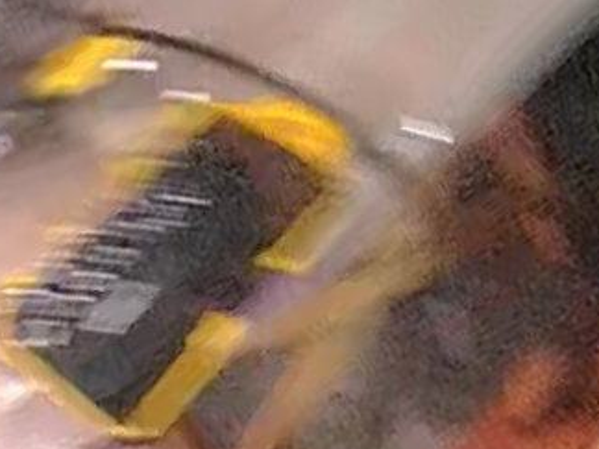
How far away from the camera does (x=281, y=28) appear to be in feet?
2.394

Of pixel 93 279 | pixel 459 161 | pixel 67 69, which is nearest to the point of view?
pixel 93 279

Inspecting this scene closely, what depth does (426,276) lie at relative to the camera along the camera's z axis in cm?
125.6

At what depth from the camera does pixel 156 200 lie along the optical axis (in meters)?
0.572

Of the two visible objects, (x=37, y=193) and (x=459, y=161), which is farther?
(x=459, y=161)

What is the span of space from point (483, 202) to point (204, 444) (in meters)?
0.444

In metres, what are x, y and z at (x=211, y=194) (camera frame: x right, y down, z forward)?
(-0.048, -0.016, 0.576)

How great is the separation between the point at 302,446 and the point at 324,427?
35mm

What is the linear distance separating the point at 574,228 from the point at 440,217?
0.161 m

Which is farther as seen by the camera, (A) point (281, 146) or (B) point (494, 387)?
(B) point (494, 387)

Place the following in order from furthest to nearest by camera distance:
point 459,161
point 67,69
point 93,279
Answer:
point 459,161 → point 67,69 → point 93,279

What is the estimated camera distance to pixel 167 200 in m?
0.573

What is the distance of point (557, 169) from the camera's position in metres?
1.222

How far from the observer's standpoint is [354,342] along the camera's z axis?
125.6 cm

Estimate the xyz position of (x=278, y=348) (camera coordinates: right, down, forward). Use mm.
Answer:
(-25, 145, 1228)

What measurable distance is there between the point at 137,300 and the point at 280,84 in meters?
0.168

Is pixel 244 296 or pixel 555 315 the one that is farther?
pixel 555 315

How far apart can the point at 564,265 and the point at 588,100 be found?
19.9cm

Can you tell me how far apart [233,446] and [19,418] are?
0.737 m

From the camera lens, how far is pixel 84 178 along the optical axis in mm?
589

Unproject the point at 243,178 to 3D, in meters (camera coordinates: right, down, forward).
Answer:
(-0.031, -0.026, 0.581)

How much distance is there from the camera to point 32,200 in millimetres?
595

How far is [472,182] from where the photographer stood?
1242mm
